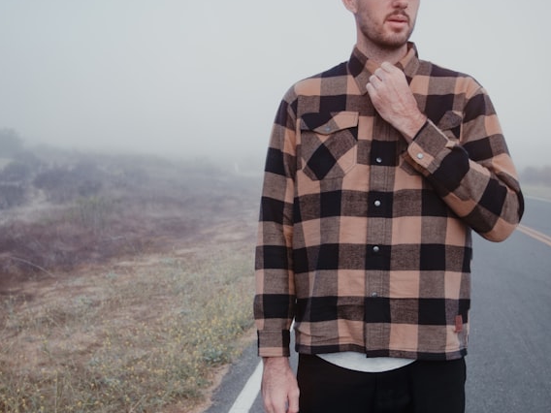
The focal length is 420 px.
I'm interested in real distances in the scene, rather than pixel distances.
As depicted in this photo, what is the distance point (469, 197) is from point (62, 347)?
4.55 meters

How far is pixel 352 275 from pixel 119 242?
900cm

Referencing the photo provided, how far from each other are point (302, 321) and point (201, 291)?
4.97 metres

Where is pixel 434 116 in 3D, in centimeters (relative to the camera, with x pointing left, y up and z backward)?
(-55, 31, -143)

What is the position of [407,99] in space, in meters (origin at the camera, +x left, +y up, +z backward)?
(-0.42, 0.33, -1.30)

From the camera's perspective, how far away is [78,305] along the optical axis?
5.72m

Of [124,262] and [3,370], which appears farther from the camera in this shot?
[124,262]

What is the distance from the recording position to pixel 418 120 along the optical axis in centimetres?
127

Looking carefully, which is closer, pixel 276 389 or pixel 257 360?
pixel 276 389

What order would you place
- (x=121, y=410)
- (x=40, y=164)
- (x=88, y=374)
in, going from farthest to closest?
(x=40, y=164) → (x=88, y=374) → (x=121, y=410)

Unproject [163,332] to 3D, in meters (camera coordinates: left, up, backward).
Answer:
(1.25, -1.43, -4.73)

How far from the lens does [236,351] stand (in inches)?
165

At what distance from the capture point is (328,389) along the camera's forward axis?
1341mm

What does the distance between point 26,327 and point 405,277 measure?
5.16 metres

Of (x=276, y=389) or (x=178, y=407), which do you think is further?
(x=178, y=407)

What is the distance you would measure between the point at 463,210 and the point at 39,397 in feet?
11.5

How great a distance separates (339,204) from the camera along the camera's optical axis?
1384 millimetres

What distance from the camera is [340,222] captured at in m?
1.38

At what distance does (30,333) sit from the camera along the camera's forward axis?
489 centimetres

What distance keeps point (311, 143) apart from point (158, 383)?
2842 millimetres

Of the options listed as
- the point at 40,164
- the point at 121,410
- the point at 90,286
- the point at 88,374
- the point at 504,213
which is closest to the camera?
the point at 504,213

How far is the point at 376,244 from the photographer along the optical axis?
4.44 ft

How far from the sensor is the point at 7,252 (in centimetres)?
785
